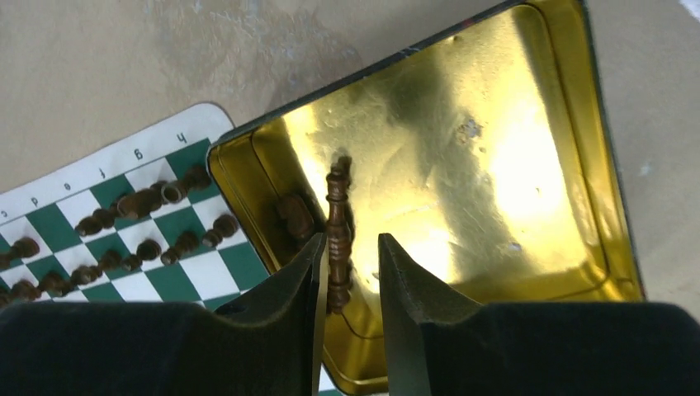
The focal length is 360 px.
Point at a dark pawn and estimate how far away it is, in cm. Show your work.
Location: (149, 247)
Opposite edges: (128, 270), (156, 243)
Apparent size = √((156 - 128)² + (270 - 243)²) = 39 px
Actual size ≈ 2.6 cm
Distance = focal length · actual size / apparent size = 360 · 2.6 / 39 = 24.0 cm
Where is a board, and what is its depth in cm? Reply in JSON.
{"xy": [44, 206], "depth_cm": 27.3}
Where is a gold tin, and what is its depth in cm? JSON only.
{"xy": [467, 127], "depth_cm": 19.2}
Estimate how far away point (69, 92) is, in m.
0.23
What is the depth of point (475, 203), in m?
0.21
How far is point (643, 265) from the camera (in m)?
0.21
